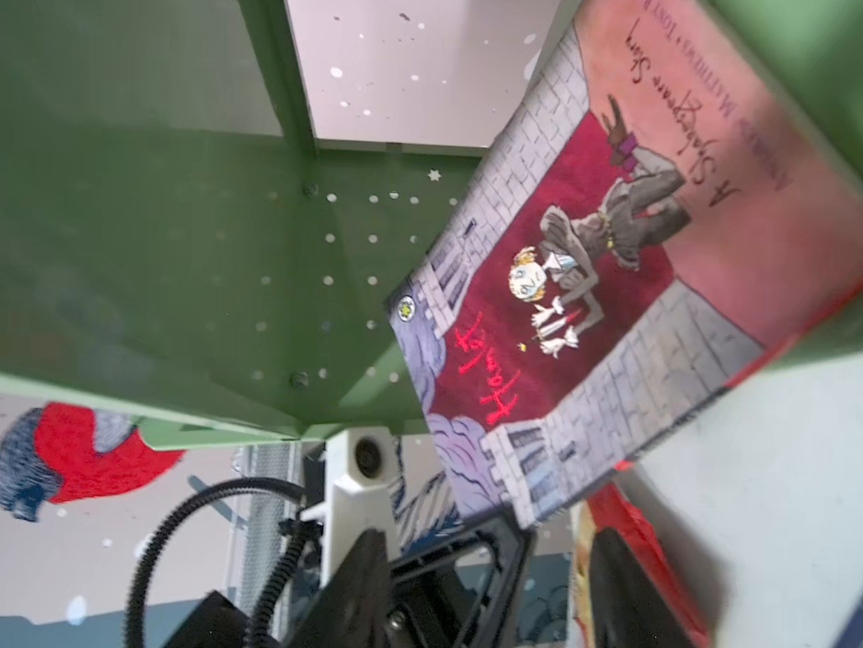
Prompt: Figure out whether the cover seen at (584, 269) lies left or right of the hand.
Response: right

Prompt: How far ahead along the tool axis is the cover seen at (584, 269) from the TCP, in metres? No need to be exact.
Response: 0.09 metres

